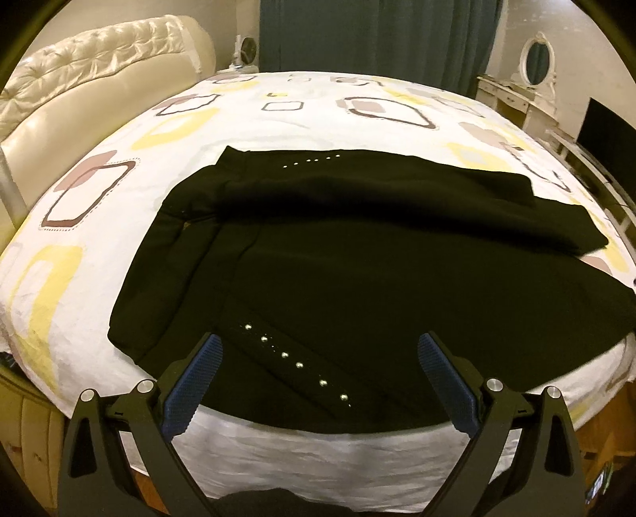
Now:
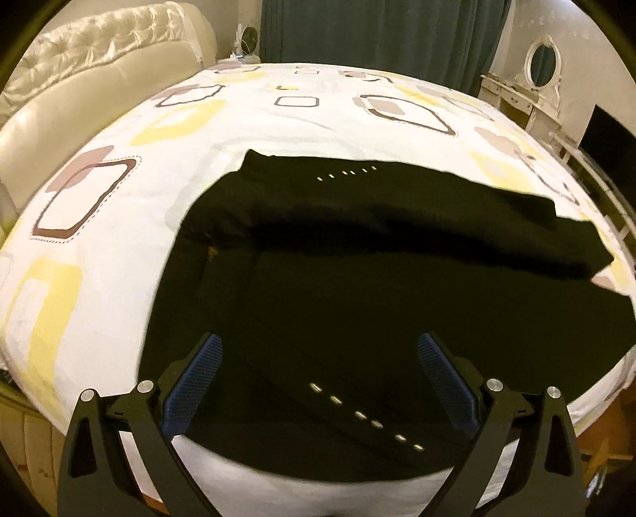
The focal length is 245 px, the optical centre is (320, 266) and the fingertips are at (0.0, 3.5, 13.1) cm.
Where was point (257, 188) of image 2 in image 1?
[227, 176]
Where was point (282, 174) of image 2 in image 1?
[252, 165]
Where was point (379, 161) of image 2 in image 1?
[344, 150]
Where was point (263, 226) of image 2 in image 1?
[226, 203]
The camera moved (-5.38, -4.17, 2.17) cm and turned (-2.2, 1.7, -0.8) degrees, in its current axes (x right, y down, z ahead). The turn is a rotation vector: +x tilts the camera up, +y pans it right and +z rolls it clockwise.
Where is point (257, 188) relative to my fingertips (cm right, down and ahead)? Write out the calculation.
Same point in image 1: (227, 176)
Lens distortion: too large to triangulate
Depth ≈ 24.2 cm
Right of the camera ≈ -6.6 cm
Down from the camera ≈ -8.2 cm
Offset = (right, down, depth) − fingertips = (-6.6, -8.2, 24.2) − (0.0, 3.5, 13.1) = (-6.6, -11.7, 11.1) cm
Between the fingers? no
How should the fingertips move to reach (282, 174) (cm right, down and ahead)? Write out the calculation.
Same point in image 1: (252, 165)
Lens distortion: too large to triangulate
Depth ≈ 27.3 cm
Right of the camera ≈ -4.5 cm
Down from the camera ≈ -10.9 cm
Offset = (right, down, depth) − fingertips = (-4.5, -10.9, 27.3) − (0.0, 3.5, 13.1) = (-4.5, -14.4, 14.2) cm
Between the fingers? no
